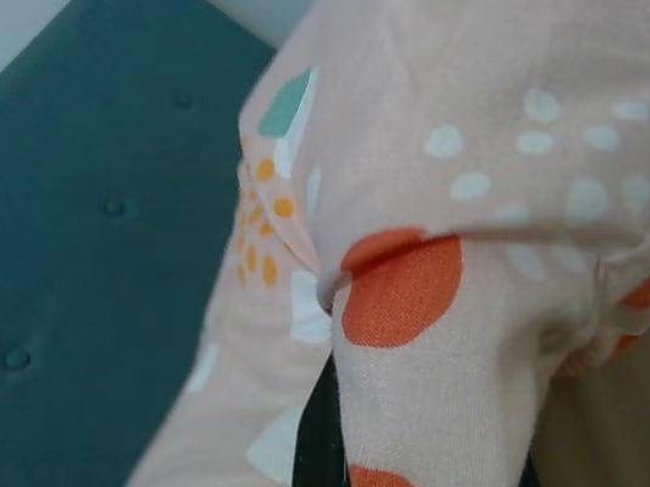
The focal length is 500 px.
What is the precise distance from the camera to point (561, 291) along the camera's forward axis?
0.063m

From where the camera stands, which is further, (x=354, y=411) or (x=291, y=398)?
(x=291, y=398)

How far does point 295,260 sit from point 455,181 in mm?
65

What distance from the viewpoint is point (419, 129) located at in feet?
0.228

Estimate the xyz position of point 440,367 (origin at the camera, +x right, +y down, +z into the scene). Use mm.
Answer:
(14, 15, 59)

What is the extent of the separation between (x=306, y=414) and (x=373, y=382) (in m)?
0.012

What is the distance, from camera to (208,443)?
4.62 inches

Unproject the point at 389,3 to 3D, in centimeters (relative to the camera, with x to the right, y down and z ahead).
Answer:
(1.1, -4.0, 8.1)

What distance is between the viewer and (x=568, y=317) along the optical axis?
0.064m

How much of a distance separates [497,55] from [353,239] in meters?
0.034

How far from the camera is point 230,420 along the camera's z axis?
11.8 cm

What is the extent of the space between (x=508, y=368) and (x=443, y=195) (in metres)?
0.023

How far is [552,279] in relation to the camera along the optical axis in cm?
6.3

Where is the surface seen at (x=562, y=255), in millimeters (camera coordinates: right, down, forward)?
(32, 2, 64)

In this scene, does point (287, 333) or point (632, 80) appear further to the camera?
point (287, 333)

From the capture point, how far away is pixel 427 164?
0.067 metres

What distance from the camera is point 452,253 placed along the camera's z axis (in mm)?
62

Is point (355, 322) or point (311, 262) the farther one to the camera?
point (311, 262)

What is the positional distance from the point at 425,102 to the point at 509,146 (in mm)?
14

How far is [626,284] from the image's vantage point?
0.226 ft

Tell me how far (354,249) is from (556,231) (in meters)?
0.027
